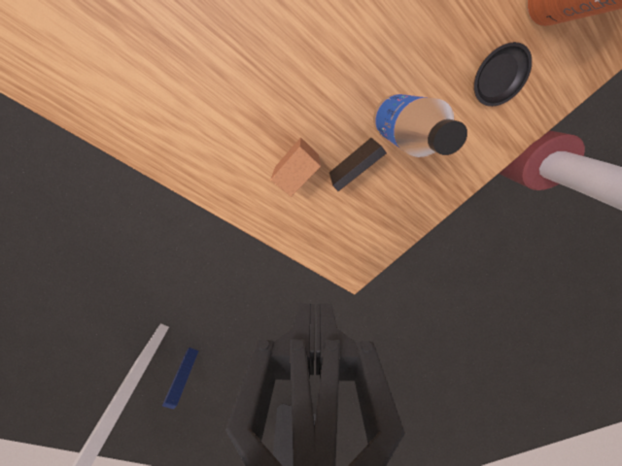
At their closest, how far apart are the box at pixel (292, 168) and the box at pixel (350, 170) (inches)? 1.3 inches
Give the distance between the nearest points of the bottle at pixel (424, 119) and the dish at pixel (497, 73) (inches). 3.2 inches
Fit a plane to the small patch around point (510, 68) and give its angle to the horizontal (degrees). 0 degrees
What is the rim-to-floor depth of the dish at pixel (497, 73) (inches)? 0.4 inches
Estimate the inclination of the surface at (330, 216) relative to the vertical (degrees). 90 degrees
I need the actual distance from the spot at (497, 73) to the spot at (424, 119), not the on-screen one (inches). 8.2 inches
